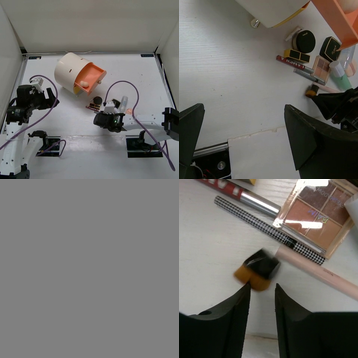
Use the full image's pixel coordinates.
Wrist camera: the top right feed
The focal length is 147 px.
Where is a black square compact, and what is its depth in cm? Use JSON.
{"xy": [330, 48], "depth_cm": 44.7}
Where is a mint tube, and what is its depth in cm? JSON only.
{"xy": [340, 77], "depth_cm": 45.7}
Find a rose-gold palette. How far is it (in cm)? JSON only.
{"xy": [321, 68], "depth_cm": 45.5}
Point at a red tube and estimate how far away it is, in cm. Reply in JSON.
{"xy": [290, 62], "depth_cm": 40.3}
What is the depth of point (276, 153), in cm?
42.1
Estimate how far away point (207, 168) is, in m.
0.348
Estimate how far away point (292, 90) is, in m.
0.429
